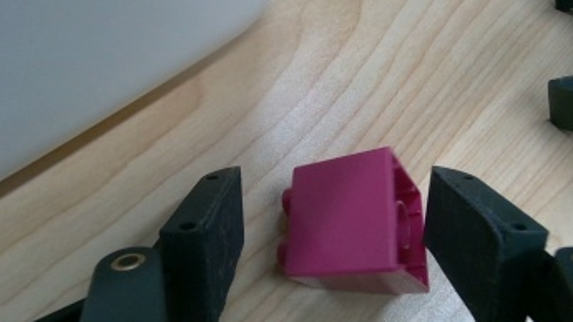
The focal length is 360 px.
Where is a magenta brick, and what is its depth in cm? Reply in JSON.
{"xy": [354, 224], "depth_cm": 8.6}
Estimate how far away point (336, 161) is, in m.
0.096
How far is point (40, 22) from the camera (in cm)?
7.0
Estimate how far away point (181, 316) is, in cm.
6.9
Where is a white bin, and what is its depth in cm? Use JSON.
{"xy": [73, 57], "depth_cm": 8.2}
